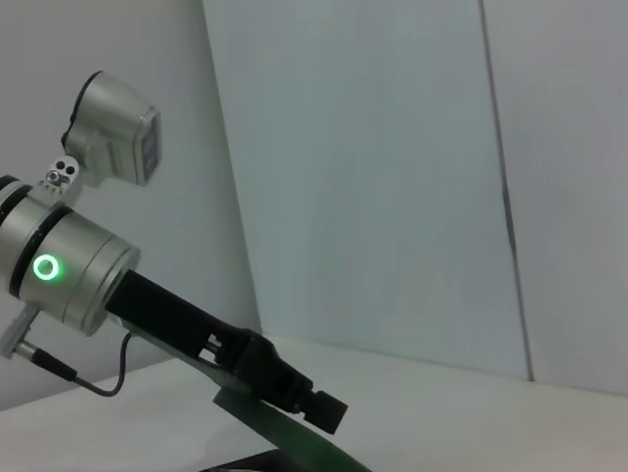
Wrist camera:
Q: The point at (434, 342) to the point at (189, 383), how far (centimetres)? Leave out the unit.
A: 24.0
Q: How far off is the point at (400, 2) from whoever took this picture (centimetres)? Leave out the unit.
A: 67.2
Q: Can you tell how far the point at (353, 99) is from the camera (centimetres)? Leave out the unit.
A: 74.2
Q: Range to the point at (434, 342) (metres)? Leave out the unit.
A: 0.730
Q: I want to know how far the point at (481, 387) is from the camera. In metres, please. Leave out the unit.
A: 0.662
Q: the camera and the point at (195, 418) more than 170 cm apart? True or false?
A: false
